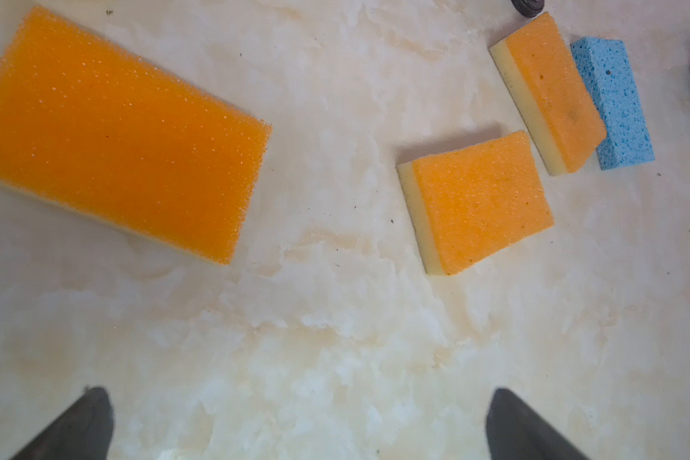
**In a left-right flipped copy of this picture, which side would the orange sponge @ (86,130) be on relative to the blue sponge @ (600,54), left or right?**
Right

**In a horizontally flipped copy of this photo, which side would the orange sponge @ (86,130) be on compared with the blue sponge @ (600,54), left or right?**
Right

**In top-left-origin pixel coordinates, would checking whether the y of the orange sponge @ (86,130) is below the y of the blue sponge @ (600,54) numerically return true?**
No

